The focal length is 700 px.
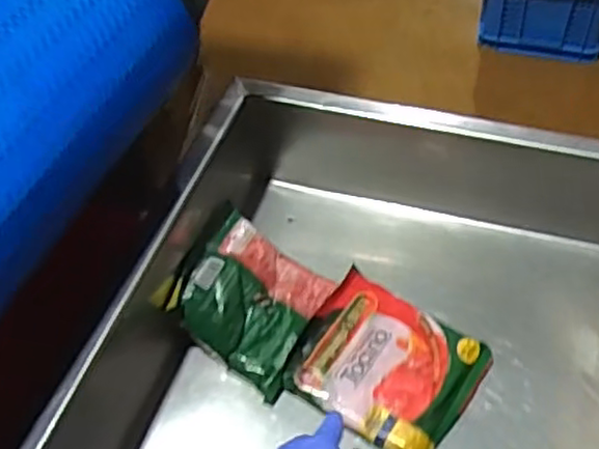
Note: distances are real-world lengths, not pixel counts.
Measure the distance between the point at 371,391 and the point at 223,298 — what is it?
0.528 feet

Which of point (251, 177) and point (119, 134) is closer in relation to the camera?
point (119, 134)

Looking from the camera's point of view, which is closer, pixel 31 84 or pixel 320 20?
pixel 31 84

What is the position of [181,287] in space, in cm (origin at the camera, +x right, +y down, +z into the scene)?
(-10.5, 5.7, 64.7)

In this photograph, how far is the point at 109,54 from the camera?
1.735 ft

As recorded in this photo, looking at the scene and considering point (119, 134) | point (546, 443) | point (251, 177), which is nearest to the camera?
point (119, 134)

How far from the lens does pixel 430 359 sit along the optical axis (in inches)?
25.62

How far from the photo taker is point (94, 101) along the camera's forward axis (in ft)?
1.672

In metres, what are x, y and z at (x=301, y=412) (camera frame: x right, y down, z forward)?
(0.002, 0.175, 0.659)

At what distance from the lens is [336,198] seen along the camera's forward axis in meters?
0.810

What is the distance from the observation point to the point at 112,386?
703 mm

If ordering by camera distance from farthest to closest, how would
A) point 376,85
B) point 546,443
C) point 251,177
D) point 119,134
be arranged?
point 376,85 > point 251,177 > point 546,443 > point 119,134

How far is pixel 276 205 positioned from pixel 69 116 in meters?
0.327

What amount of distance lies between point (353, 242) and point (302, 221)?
0.061 metres

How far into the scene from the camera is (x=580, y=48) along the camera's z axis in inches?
71.89

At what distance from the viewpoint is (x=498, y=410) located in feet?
2.132

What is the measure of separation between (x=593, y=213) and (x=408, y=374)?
27.0cm

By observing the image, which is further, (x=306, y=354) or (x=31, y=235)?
(x=306, y=354)

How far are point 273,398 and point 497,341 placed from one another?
0.228 m

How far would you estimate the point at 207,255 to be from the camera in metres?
0.674

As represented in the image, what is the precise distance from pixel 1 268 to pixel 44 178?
0.063m

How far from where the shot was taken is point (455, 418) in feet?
2.078

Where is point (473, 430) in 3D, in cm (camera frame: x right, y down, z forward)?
(16.2, 19.2, 64.1)
